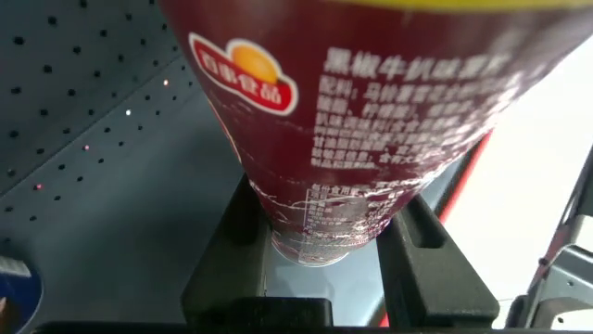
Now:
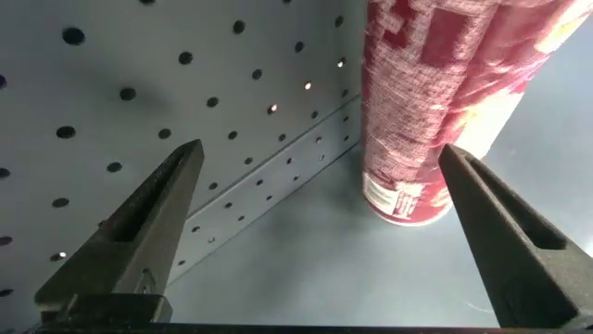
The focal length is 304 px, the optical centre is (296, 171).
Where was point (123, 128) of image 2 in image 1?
[18, 63]
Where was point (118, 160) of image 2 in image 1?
[18, 85]
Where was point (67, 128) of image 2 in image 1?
out of view
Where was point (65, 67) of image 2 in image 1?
out of view
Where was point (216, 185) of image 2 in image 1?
[93, 112]
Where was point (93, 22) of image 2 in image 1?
out of view
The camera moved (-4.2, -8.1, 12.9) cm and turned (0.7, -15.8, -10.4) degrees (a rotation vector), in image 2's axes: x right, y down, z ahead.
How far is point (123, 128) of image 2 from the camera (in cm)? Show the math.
Same point in image 1: (18, 63)
Lens distortion: small
Without the rotation = (18, 63) rotated by (-0.7, 15.8, 10.4) degrees = (162, 52)
Parallax in y = 52 - 128 = -76 px
Pixels from centre = 52 - 171 = -119 px
Depth = (focal length · move down - pixels from centre · move ahead) / parallax = (304 · (-8.1) - (-119) · 12.9) / (-76) = (-2462.4 - (-1535.1)) / (-76) = -927.3 / (-76) = 12.2 cm
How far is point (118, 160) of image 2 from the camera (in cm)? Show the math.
Same point in image 1: (18, 85)
Lens distortion: small
Without the rotation = (18, 85) rotated by (-0.7, 15.8, 10.4) degrees = (159, 70)
Parallax in y = 70 - 160 = -90 px
Pixels from centre = 70 - 171 = -101 px
Depth = (focal length · move down - pixels from centre · move ahead) / parallax = (304 · (-8.1) - (-101) · 12.9) / (-90) = (-2462.4 - (-1302.9)) / (-90) = -1159.5 / (-90) = 12.9 cm
